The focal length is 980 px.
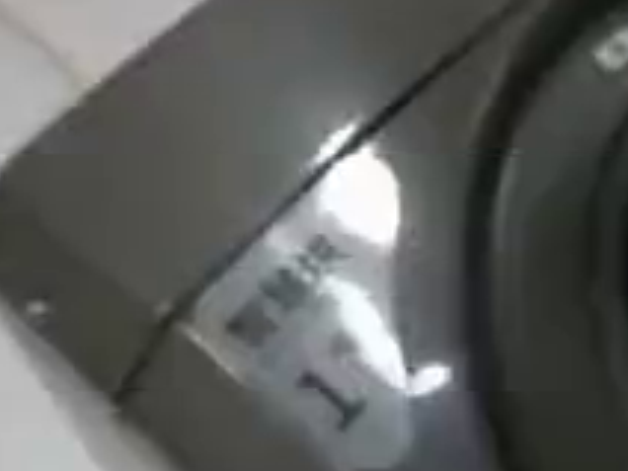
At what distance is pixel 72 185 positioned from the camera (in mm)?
491

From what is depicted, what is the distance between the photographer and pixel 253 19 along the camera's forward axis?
545mm

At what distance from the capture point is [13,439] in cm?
119.2

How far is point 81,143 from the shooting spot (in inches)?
19.83

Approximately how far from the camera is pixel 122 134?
503mm

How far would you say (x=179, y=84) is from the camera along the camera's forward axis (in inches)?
20.44
